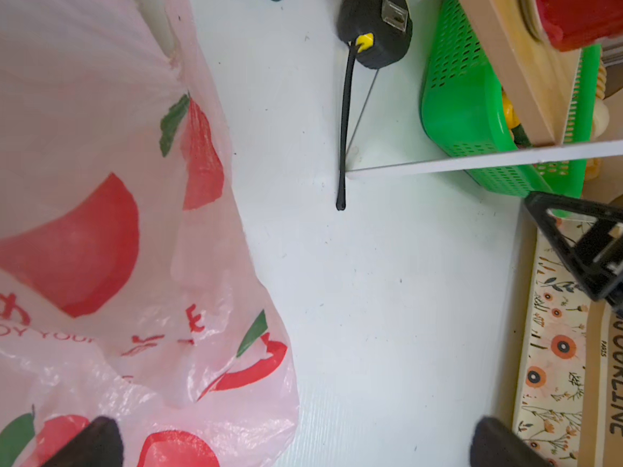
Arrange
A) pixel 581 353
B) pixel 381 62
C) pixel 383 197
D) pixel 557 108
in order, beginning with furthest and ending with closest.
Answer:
pixel 581 353, pixel 383 197, pixel 381 62, pixel 557 108

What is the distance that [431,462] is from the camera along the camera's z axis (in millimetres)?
432

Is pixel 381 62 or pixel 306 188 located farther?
pixel 381 62

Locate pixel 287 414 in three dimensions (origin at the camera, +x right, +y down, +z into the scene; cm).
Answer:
(-1.5, 10.4, 22.1)

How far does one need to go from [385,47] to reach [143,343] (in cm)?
29.1

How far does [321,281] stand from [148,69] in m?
0.20

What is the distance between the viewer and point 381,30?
30.6 centimetres

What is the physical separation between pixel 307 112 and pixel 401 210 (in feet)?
0.49

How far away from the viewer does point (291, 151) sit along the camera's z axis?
287 millimetres

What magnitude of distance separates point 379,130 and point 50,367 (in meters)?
0.32

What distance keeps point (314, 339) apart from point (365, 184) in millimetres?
142

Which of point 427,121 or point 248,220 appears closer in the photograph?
point 248,220

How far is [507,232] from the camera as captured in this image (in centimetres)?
55.5

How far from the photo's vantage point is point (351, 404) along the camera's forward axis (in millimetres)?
340

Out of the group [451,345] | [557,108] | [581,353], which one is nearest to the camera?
[557,108]

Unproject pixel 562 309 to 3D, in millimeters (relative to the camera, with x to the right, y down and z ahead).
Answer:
(362, 102, 534)

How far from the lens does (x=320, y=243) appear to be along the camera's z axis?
31.0cm

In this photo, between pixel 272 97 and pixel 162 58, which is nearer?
pixel 162 58

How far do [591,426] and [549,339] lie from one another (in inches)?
4.22

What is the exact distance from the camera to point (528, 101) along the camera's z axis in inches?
7.35

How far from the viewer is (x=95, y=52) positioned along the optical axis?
19.6 centimetres

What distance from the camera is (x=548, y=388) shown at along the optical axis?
0.51m

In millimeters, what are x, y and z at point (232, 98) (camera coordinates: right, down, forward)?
(-56, -89, 251)
